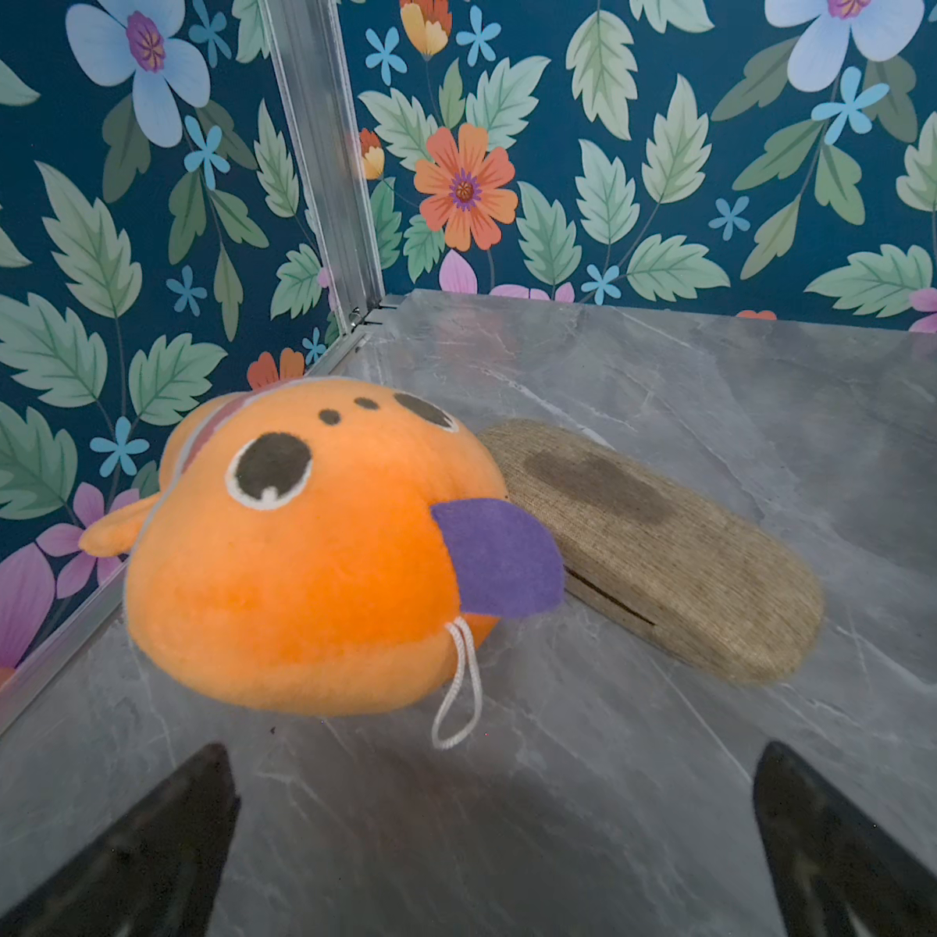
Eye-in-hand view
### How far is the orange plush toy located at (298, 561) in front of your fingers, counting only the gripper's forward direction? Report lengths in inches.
About 1.8 inches

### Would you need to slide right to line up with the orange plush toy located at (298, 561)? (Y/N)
N

